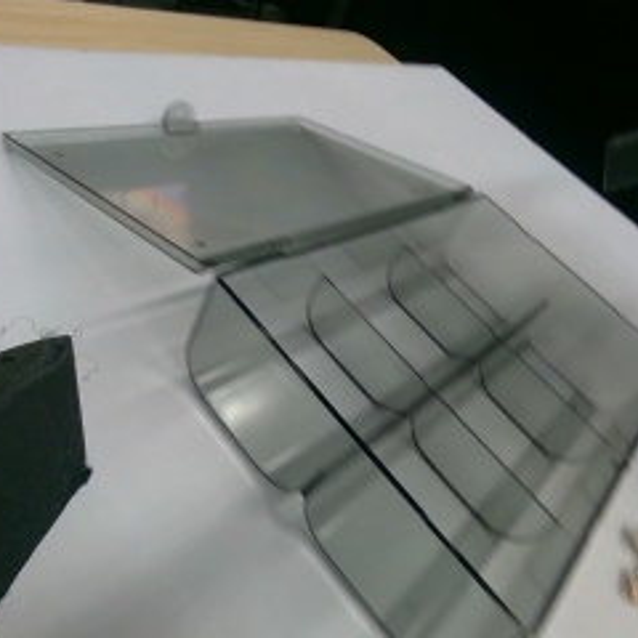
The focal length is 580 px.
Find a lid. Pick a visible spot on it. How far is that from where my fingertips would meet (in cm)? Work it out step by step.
Where the fingertips would meet: pixel (360, 357), depth ≈ 11.4 cm
Lid: pixel (237, 192), depth ≈ 27.4 cm
Forward = object depth - fingertip depth = 27.4 - 11.4 = 16.0 cm
Right of the fingertips ≈ -4.4 cm
Down from the fingertips ≈ -6.8 cm
Straight-line distance = √(forward² + right² + down²) = √(16.0² + (-4.4)² + (-6.8)²) = 17.9 cm
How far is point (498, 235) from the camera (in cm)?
29.3
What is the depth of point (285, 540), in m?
0.172
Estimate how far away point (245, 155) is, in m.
0.302
